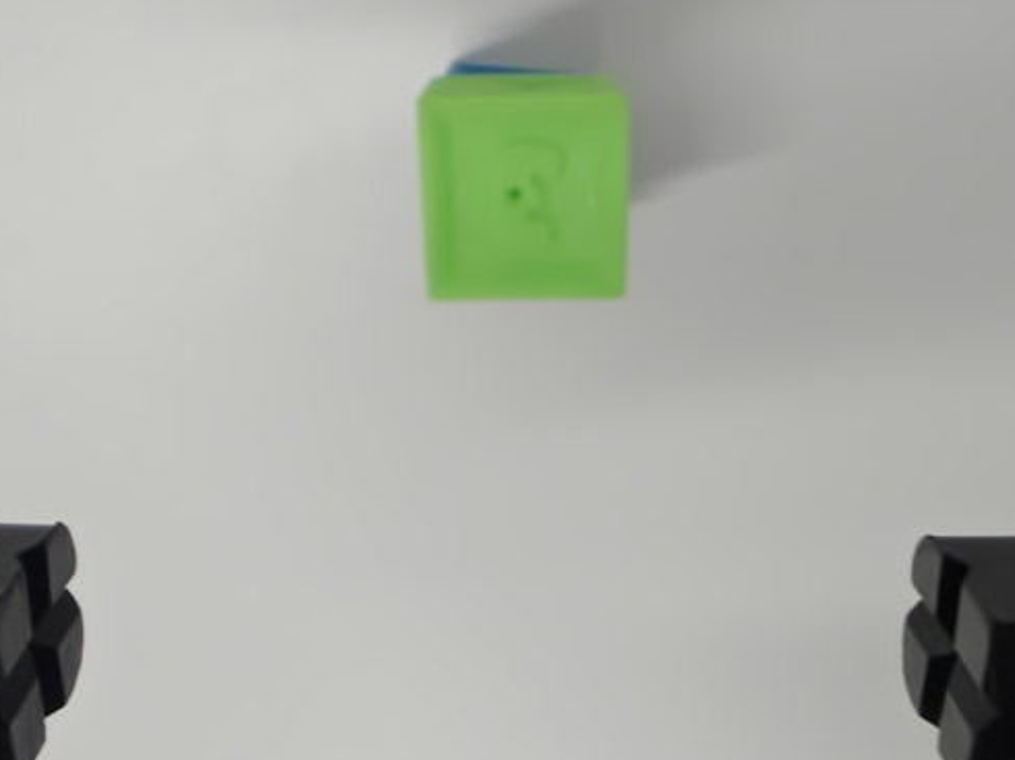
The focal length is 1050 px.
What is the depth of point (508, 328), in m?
0.396
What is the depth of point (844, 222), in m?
0.381
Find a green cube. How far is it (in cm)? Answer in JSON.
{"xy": [525, 152], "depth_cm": 27.5}
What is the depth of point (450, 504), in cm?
41.8
